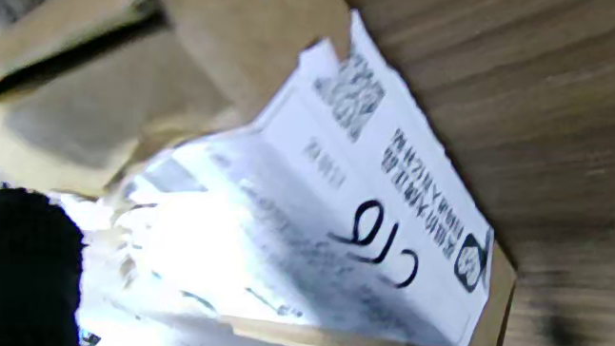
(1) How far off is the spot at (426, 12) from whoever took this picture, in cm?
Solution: About 8.6 centimetres.
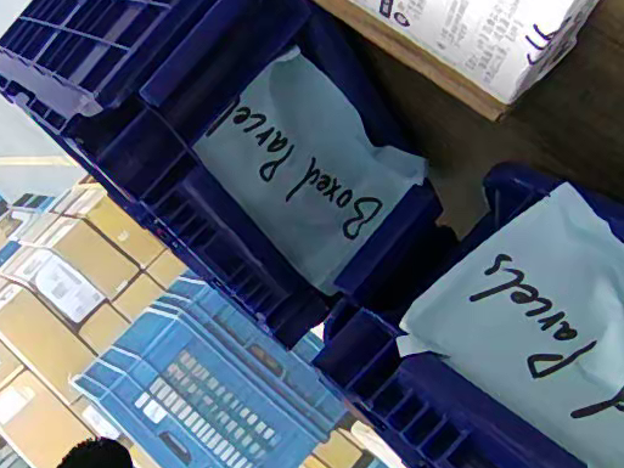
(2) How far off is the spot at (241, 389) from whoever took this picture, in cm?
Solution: About 55.6 centimetres.
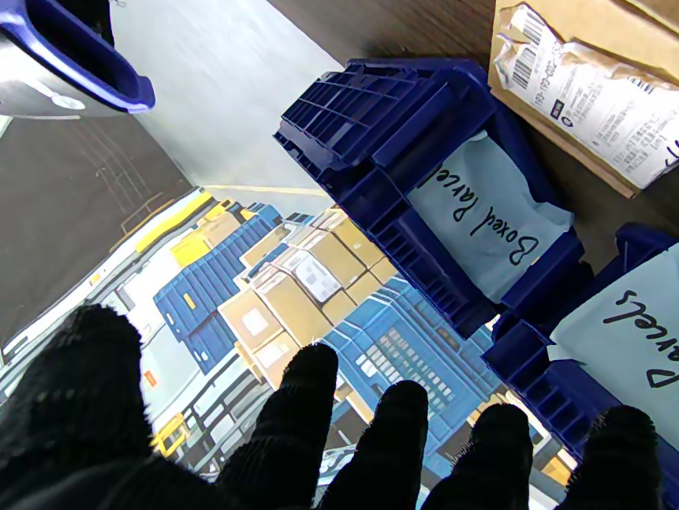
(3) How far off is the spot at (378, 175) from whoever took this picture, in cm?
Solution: About 29.9 centimetres.
